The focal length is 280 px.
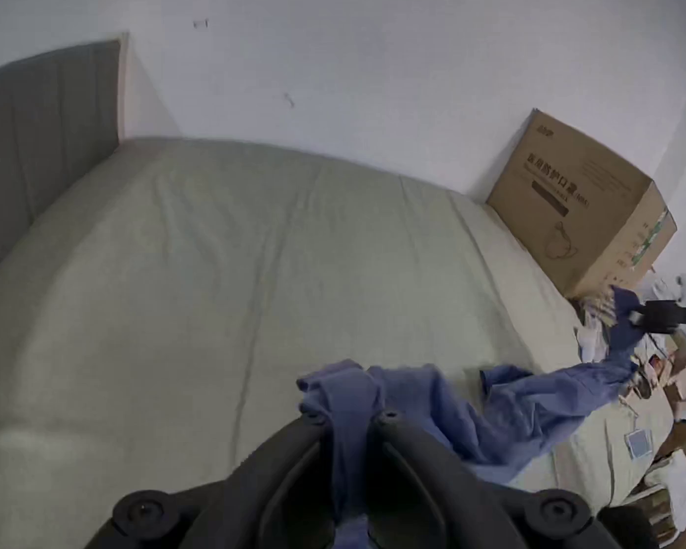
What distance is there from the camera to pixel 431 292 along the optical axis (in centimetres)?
53.0

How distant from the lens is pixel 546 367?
0.47 m

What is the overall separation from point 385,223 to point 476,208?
574mm

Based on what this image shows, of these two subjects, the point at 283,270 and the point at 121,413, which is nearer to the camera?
the point at 121,413

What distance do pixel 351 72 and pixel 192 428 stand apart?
0.98m

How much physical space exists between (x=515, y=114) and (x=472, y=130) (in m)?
0.22

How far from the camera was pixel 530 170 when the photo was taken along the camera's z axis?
916 mm

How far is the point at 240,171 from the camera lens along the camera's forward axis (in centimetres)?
68.5

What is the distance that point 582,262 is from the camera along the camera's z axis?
68.1 cm

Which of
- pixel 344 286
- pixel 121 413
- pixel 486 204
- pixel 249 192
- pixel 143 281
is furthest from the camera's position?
pixel 486 204

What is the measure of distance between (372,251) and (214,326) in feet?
1.14

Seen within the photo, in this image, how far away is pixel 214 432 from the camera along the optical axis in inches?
9.91

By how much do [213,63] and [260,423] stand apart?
3.174 feet

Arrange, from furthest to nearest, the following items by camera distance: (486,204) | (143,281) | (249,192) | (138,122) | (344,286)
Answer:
1. (486,204)
2. (138,122)
3. (249,192)
4. (344,286)
5. (143,281)

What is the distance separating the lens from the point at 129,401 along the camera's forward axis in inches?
9.42

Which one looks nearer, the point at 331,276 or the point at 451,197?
the point at 331,276

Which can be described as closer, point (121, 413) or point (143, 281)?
point (121, 413)

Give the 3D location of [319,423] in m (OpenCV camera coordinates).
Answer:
(-0.008, 0.051, 0.087)

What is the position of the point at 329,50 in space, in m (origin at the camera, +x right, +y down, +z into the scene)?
(-0.047, -0.701, 0.695)

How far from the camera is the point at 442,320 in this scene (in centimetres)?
48.3

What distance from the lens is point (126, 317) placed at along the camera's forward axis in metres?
0.31

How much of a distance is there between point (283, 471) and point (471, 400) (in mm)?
396

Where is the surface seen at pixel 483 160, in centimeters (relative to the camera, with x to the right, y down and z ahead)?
(58.9, -48.8, 102.7)
